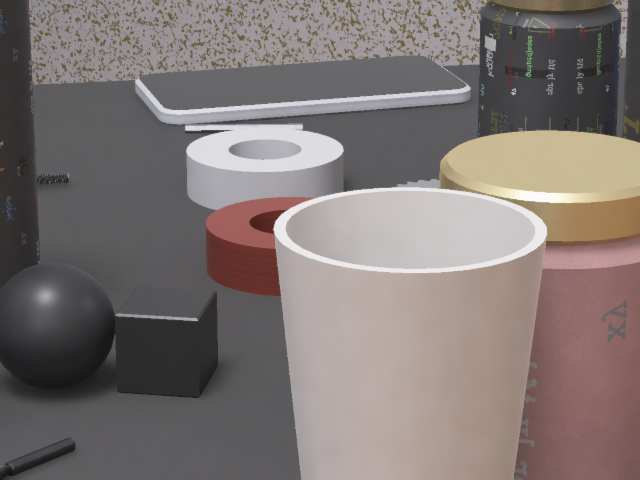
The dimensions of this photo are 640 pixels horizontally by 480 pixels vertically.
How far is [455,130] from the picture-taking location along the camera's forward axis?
1.06 m

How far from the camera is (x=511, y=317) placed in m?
0.56

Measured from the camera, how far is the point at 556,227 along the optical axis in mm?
599

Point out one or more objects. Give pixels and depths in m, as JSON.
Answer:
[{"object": "block", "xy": [166, 342], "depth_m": 0.741}]

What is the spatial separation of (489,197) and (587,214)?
27 millimetres

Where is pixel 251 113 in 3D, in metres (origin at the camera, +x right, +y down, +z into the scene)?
(-0.033, -0.062, 1.076)

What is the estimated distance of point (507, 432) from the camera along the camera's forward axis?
0.57 meters

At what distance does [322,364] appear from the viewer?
560 millimetres

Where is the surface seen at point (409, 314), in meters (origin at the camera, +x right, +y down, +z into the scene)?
(0.022, 0.018, 0.544)

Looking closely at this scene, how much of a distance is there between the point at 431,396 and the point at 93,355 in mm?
213

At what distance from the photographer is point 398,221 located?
0.61 metres

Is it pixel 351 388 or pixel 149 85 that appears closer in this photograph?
pixel 351 388

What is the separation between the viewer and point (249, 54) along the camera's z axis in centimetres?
389.1

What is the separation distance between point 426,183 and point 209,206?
0.311 ft

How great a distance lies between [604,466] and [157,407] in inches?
7.06

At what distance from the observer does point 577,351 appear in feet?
1.99

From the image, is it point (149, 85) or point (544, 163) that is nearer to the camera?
point (544, 163)

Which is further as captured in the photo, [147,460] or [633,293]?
[147,460]
